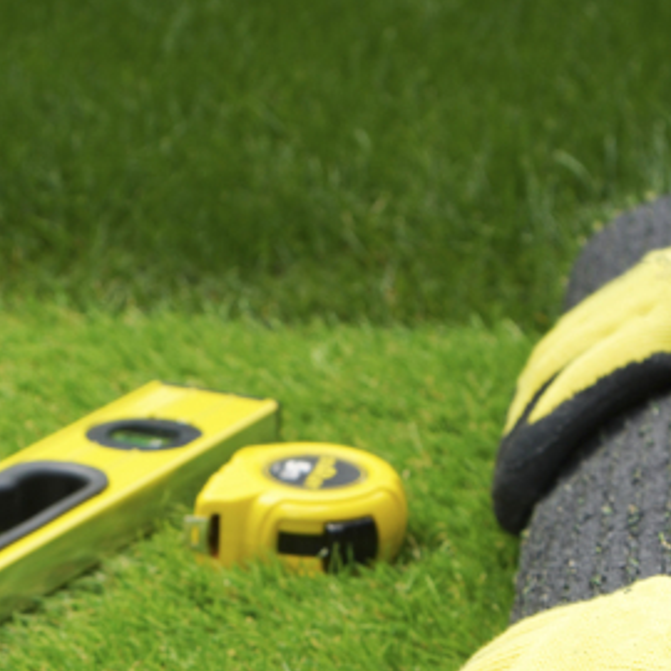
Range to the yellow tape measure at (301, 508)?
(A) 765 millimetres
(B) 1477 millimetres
(A)
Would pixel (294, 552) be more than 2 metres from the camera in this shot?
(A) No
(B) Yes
(A)
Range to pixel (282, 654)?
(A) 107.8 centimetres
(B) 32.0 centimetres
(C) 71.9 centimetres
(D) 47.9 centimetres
(C)
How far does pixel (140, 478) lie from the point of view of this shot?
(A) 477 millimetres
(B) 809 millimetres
(B)
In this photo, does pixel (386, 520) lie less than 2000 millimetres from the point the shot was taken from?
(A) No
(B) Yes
(B)
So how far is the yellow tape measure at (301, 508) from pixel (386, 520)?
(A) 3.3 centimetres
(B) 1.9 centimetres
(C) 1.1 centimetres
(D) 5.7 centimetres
(A)
